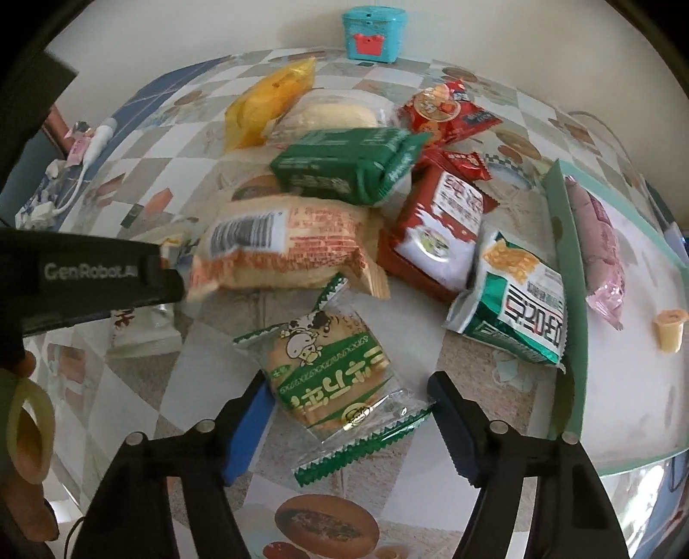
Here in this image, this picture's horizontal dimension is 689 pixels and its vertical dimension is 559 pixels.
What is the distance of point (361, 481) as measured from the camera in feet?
0.347

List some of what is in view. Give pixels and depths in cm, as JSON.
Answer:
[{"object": "green cracker packet", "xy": [330, 366], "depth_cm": 10.1}, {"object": "green tray", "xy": [564, 267], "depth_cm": 13.3}]

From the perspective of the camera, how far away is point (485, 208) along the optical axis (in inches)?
5.78

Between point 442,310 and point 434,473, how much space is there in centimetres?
8.5

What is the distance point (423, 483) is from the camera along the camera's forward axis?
0.104 metres

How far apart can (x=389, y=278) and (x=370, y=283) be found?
1.09 inches

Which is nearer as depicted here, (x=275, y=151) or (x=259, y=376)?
(x=259, y=376)

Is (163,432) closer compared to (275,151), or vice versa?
(163,432)

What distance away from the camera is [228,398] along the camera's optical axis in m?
0.120

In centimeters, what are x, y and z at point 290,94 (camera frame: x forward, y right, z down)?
(15.4, -4.6, -16.1)

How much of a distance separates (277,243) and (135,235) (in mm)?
153

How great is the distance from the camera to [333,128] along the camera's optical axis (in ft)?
0.481

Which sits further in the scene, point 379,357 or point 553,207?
point 553,207

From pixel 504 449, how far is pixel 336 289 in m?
0.093

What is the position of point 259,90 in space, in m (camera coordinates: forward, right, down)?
(0.140, -0.066, -0.157)

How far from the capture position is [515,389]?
0.119m

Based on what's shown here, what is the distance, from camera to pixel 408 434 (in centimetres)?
11.4

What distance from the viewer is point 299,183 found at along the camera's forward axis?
0.131 meters
